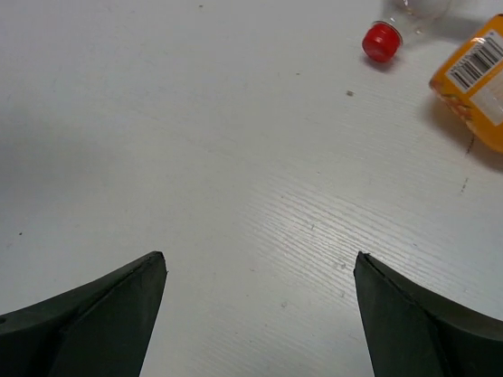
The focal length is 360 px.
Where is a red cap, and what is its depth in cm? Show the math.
Pixel: (381, 42)
Endpoints: (367, 33), (395, 52)
Apparent size = sqrt((395 - 367)^2 + (52 - 33)^2) = 34 px
Real size ≈ 3.0 cm
Depth = focal length * real size / apparent size = 360 * 3.0 / 34 = 31.8 cm
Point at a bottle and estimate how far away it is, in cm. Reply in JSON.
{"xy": [405, 18], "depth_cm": 32.2}
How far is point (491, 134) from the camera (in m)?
0.253
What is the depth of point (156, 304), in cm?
14.2
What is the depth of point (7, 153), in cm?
40.2
